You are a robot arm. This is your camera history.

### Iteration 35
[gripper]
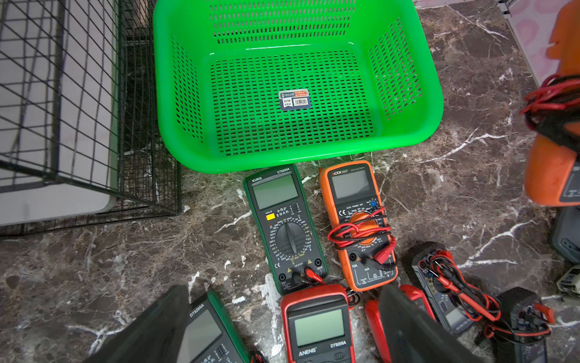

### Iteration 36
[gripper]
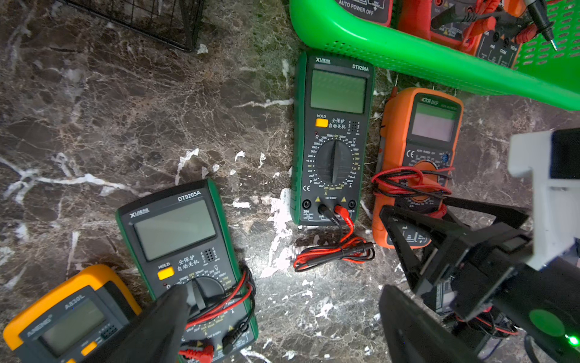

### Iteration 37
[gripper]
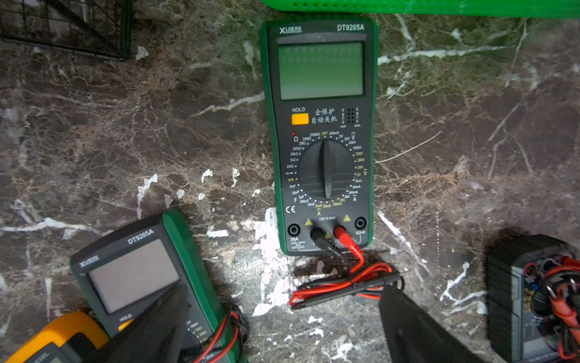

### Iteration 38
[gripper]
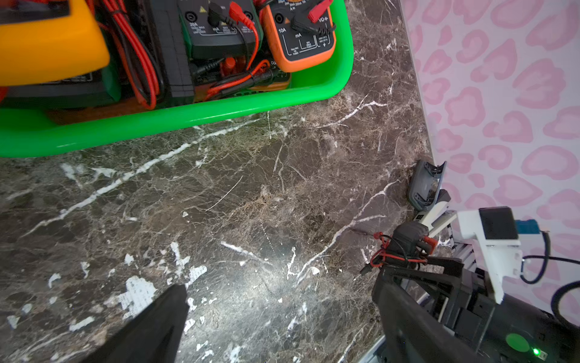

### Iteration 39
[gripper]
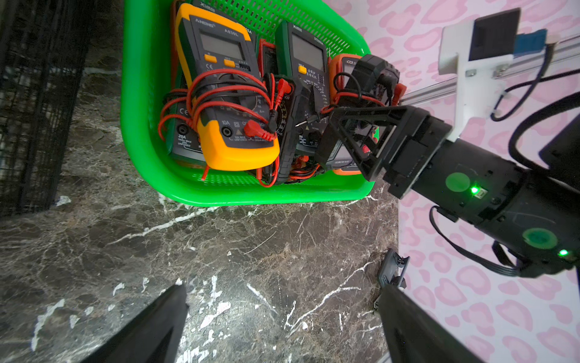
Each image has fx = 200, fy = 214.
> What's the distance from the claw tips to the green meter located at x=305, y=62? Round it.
Distance is 28cm.
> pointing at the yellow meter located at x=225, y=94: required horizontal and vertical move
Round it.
4cm to the left and 7cm up.
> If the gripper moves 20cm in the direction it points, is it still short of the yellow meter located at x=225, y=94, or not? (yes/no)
No
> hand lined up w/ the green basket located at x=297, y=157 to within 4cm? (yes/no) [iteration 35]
Yes
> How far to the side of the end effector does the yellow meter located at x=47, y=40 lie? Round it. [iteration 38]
Around 12cm to the left.
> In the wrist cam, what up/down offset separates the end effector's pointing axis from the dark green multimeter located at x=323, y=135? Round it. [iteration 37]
Just 5cm up.
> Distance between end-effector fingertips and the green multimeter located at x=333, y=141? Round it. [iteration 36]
It's 16cm.
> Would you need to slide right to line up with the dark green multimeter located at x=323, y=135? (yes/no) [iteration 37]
Yes
